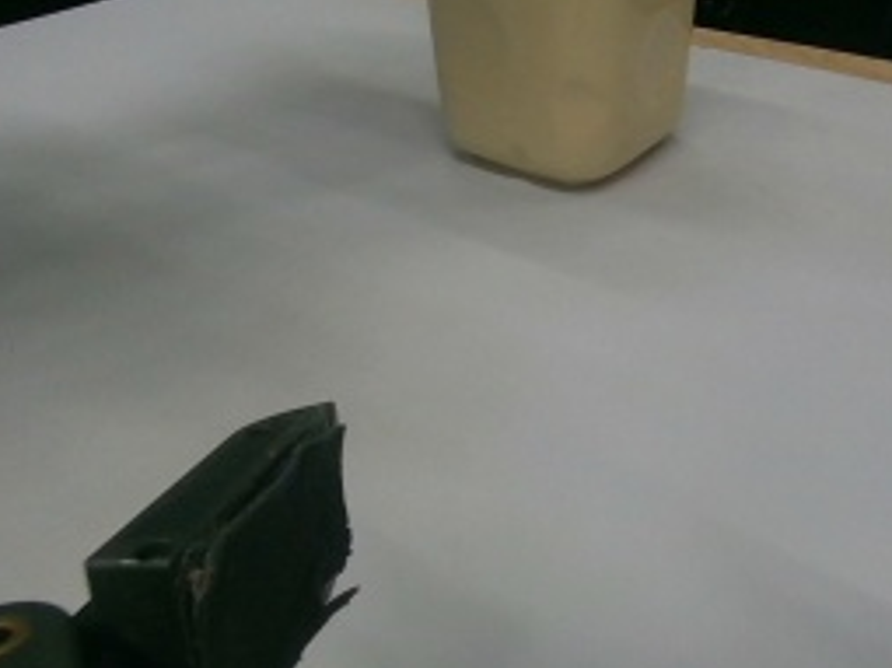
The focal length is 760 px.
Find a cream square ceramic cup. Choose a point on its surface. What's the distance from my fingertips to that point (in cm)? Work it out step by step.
Where the fingertips would meet: pixel (622, 453), depth ≈ 11.2 cm
Cream square ceramic cup: pixel (561, 61), depth ≈ 26.0 cm
Forward = object depth − fingertip depth = 26.0 − 11.2 = 14.8 cm
Right of the fingertips ≈ -0.9 cm
Down from the fingertips ≈ -12.6 cm
Straight-line distance = √(forward² + right² + down²) = √(14.8² + (-0.9)² + (-12.6)²) = 19.5 cm
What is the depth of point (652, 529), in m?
0.176
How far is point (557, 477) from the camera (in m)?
0.189
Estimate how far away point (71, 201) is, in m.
0.303
